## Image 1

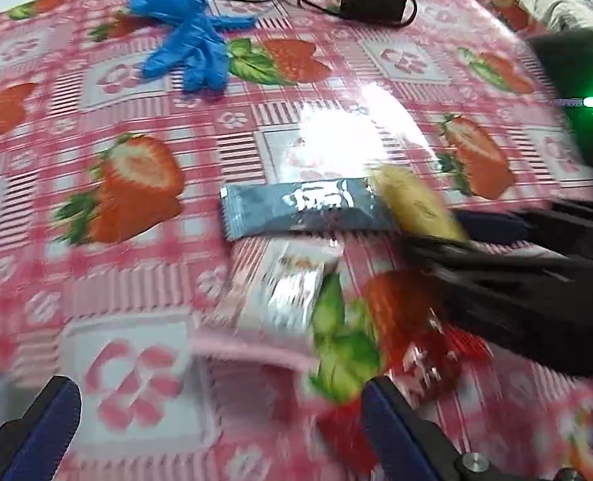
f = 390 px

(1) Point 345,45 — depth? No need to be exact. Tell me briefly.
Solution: Approximately 33 centimetres.
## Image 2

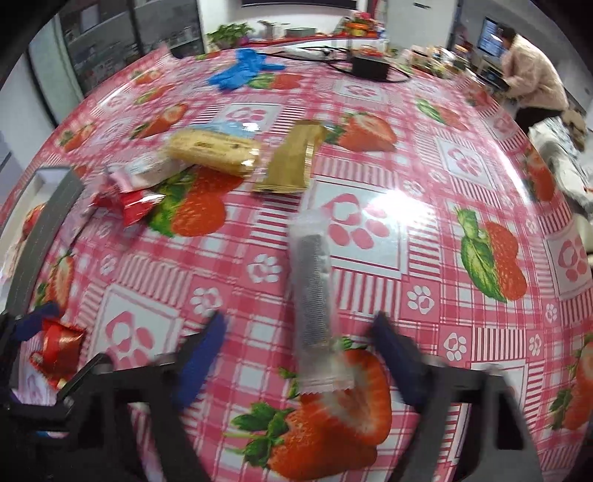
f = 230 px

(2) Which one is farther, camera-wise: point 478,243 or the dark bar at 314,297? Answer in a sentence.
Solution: My answer is point 478,243.
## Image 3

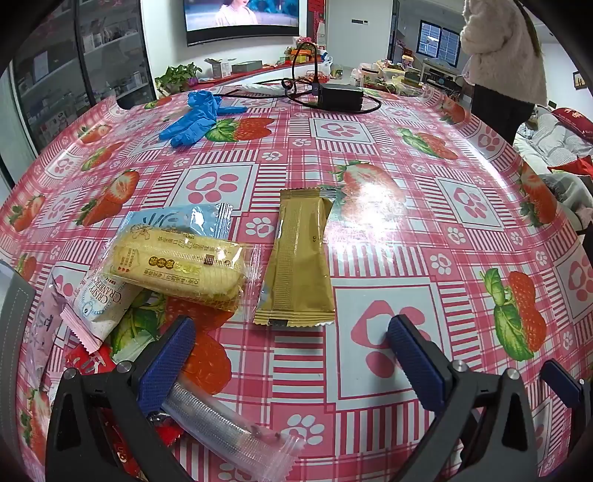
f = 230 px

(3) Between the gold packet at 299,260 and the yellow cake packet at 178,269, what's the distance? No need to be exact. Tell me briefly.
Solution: 6 centimetres or so.
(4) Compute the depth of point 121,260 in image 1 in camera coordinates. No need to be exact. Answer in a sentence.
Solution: It's about 19 centimetres away.
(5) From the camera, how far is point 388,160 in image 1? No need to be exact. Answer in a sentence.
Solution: Its depth is about 26 centimetres.
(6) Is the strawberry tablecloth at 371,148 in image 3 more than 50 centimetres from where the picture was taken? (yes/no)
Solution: No
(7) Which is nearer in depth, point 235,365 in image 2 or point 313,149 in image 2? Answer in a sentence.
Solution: Point 235,365 in image 2 is closest.
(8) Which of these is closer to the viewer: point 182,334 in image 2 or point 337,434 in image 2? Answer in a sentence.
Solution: Point 337,434 in image 2 sits closer.
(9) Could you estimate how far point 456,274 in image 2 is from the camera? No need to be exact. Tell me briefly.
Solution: Roughly 13 centimetres.
